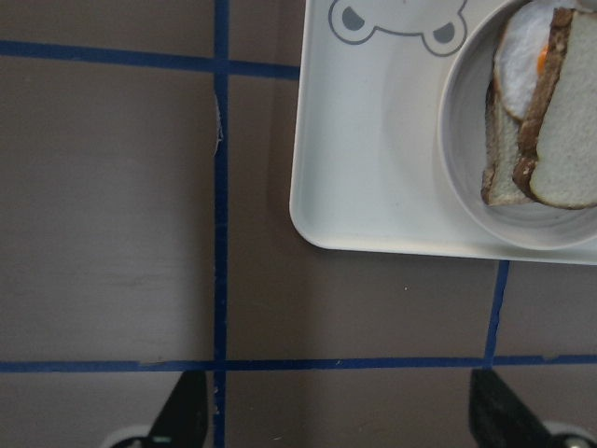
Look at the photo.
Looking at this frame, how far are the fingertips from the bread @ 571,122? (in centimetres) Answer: 26.4cm
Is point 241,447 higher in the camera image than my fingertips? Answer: no
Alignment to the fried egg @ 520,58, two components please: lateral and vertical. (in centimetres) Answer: 14.3cm to the right; 16.0cm up
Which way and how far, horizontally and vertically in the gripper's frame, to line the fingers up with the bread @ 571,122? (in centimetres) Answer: 17.7cm to the right; 11.3cm up
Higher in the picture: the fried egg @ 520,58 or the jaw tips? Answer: the fried egg @ 520,58
